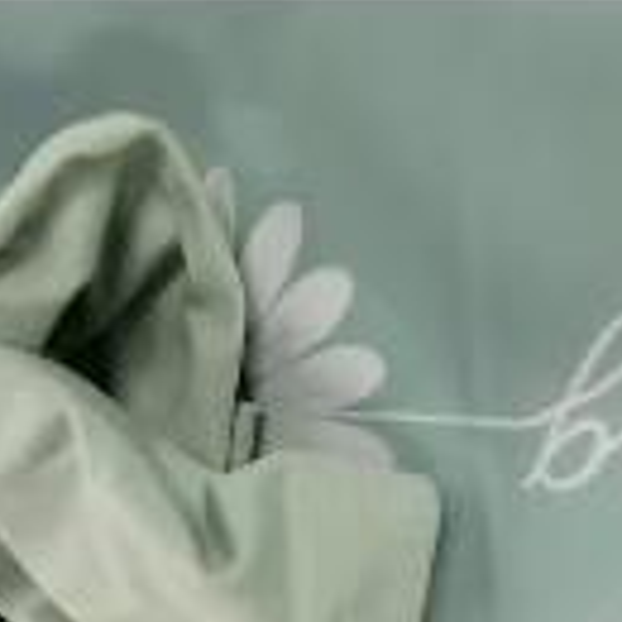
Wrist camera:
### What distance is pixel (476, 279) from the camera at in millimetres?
232 mm.

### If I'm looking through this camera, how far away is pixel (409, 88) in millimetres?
235 mm.

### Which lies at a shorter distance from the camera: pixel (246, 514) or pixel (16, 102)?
Pixel (246, 514).

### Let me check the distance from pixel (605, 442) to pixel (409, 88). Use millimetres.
83 mm.

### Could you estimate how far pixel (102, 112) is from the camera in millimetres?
293 mm.

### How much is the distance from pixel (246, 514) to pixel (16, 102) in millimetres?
145 mm.

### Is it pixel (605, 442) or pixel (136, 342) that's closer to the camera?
Pixel (605, 442).

